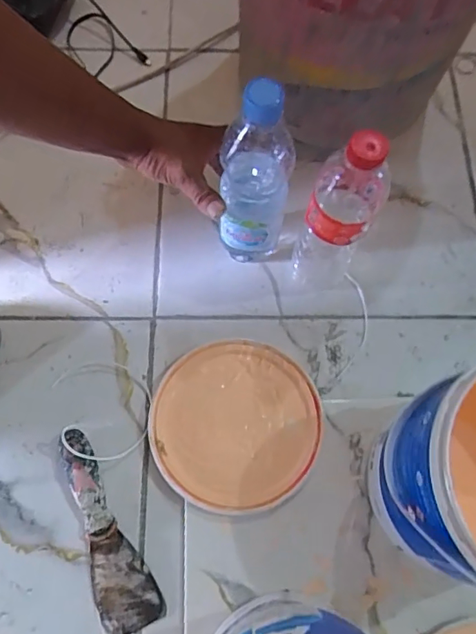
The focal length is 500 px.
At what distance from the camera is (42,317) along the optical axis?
571 mm

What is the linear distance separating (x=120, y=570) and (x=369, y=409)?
299 mm

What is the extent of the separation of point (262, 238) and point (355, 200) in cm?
11.8

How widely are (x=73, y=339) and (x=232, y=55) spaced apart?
0.438 metres

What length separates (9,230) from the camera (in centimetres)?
60.7

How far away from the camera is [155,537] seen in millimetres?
495

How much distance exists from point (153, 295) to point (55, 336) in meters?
0.119

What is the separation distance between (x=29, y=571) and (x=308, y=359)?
35.5 cm

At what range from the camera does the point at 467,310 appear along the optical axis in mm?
584

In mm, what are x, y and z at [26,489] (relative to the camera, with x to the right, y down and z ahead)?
(-216, 176, 509)

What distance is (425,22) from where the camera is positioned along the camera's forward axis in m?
0.453

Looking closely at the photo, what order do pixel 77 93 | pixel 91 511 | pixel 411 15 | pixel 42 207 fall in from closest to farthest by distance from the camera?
1. pixel 77 93
2. pixel 411 15
3. pixel 91 511
4. pixel 42 207

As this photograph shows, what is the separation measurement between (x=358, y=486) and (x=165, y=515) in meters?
0.198

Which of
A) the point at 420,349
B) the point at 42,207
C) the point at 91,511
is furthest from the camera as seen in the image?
the point at 42,207

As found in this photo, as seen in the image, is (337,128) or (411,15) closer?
(411,15)

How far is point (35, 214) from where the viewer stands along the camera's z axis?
617 mm

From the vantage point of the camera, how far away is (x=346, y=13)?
462 millimetres

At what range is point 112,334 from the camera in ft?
1.873

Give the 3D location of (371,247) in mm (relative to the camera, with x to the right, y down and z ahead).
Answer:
(162, -84, 607)

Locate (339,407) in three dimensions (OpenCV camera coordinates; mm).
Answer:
(110, 98, 540)

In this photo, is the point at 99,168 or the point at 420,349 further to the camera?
the point at 99,168

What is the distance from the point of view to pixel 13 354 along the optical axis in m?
0.560

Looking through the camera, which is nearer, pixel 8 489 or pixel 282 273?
pixel 8 489
